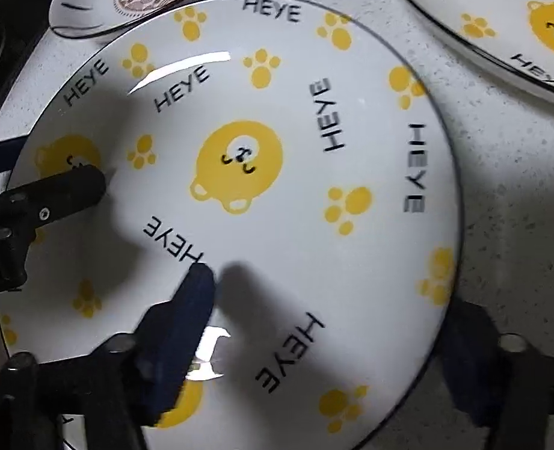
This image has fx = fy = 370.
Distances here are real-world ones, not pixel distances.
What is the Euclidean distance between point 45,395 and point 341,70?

Roughly 13.8 centimetres in a straight line.

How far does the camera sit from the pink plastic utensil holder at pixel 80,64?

This image doesn't seem to have a pink plastic utensil holder in it.

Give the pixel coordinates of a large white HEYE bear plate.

248,215

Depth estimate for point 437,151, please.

It's roughly 10.0 centimetres from the lens.

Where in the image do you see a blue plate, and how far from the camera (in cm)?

I can't spot any blue plate.

